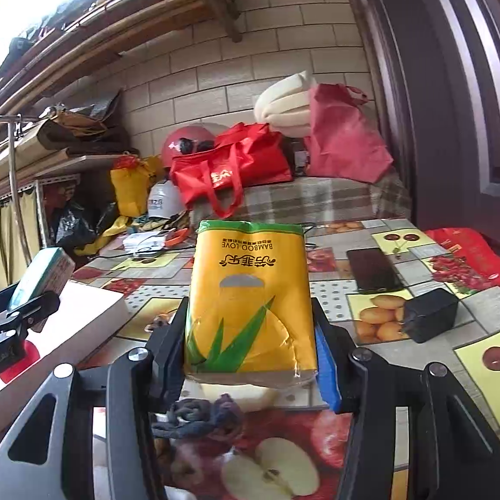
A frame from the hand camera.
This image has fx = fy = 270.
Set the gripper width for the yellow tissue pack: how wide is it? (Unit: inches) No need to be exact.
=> 2 inches
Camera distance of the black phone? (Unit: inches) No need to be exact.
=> 17 inches
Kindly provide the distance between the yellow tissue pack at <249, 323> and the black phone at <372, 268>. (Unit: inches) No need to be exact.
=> 15 inches
